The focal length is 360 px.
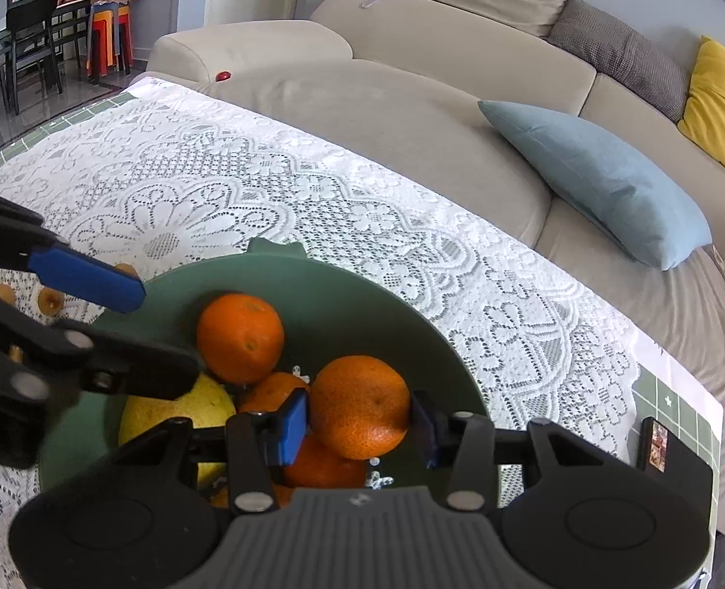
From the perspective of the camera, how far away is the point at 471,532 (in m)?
0.044

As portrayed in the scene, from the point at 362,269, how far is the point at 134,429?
22.4 centimetres

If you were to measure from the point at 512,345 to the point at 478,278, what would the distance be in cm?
7.8

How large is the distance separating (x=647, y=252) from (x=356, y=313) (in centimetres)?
46.7

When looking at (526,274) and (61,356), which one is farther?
(526,274)

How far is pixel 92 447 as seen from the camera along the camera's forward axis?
0.404 feet

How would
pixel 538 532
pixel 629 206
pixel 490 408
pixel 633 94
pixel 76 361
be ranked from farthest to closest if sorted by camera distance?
pixel 633 94 > pixel 629 206 > pixel 490 408 > pixel 76 361 > pixel 538 532

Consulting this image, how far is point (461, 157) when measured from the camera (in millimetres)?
522

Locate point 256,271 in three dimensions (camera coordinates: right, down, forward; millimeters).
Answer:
(-55, -12, 183)

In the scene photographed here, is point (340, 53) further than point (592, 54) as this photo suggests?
Yes

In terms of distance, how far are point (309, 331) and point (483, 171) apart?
1.425 ft

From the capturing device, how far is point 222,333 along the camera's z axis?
0.165 meters

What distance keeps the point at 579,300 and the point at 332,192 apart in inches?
11.93

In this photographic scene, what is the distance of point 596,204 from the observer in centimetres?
46.1

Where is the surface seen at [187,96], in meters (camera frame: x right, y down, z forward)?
(-0.321, -0.371, 0.536)

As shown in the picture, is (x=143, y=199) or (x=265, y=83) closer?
(x=143, y=199)

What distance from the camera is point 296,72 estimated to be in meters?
0.692

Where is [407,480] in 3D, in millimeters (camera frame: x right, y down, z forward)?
(25, 102, 179)

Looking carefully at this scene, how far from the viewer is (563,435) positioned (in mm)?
75

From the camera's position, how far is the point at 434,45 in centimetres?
91.7

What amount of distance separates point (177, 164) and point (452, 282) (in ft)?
1.122

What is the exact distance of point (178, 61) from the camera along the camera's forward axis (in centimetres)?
65.6

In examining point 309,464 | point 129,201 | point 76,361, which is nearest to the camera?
point 76,361
